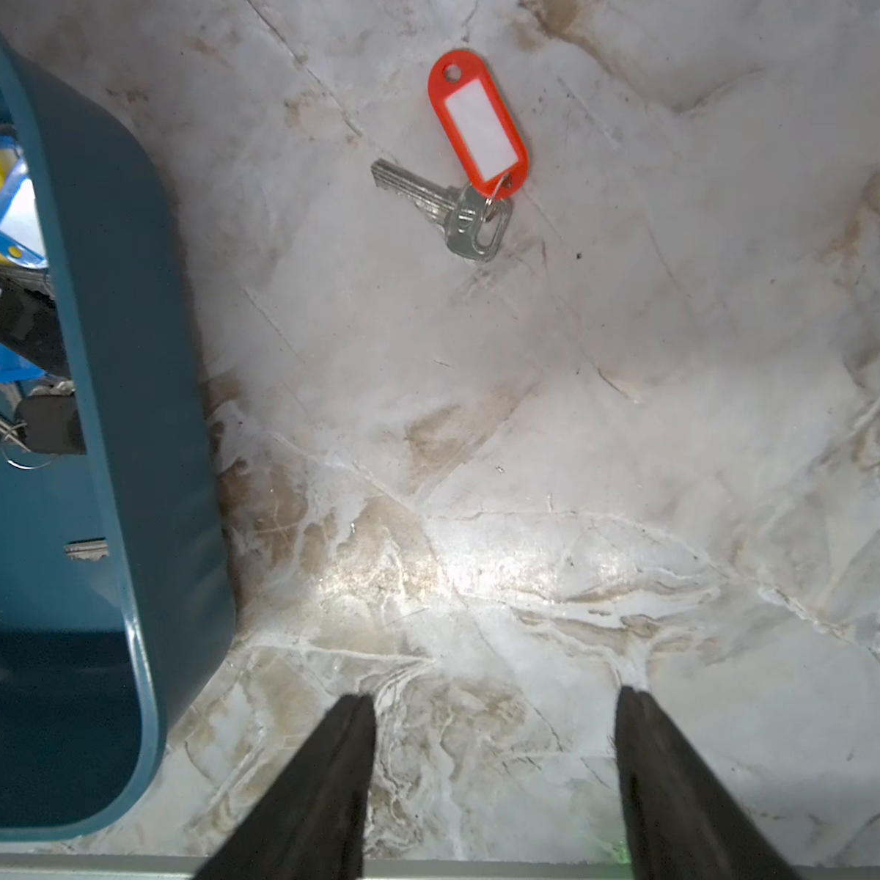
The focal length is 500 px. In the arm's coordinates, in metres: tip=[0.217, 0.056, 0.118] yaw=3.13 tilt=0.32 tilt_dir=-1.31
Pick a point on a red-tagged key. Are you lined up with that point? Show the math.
Red-tagged key: pixel (478, 126)
Where the gripper would land: (523, 526)
Error right in the picture ≈ -0.019 m
Error up in the picture ≈ 0.139 m
Picture right, in the arm's axes = (cos(yaw), sin(yaw)) = (cos(3.13), sin(3.13)) = (-1.000, 0.012)
Picture up, in the arm's axes = (-sin(yaw), cos(yaw)) = (-0.012, -1.000)
Move = error right × picture right + error up × picture up = -0.019 × (-1.000, 0.012) + 0.139 × (-0.012, -1.000) = (0.017, -0.139) m
New position = tip + move = (0.217, 0.056) + (0.017, -0.139) = (0.234, -0.083) m
Length of the move = √(0.017² + (-0.139)²) = 0.140 m
Lined up (within 0.02 m)? 0.140 ≥ 0.02, so no
